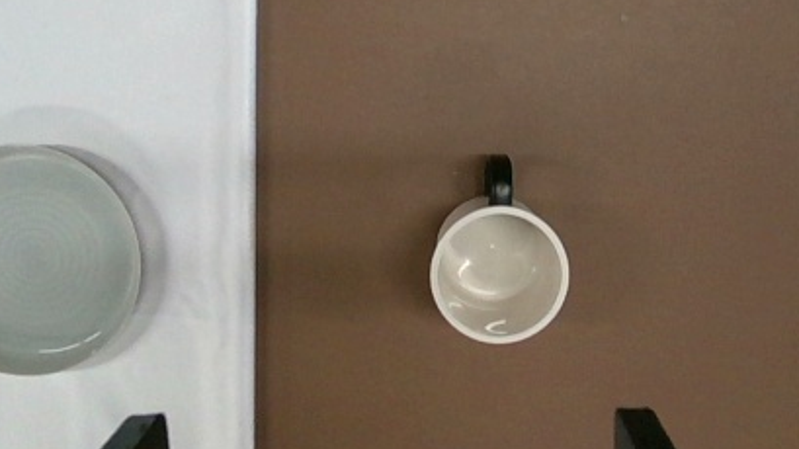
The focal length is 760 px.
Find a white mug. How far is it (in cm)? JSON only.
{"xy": [501, 262], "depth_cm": 58.9}
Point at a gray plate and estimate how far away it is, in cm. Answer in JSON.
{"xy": [22, 243], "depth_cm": 59.4}
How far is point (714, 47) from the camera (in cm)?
57.8
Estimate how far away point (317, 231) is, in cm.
59.6
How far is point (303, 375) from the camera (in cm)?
60.7
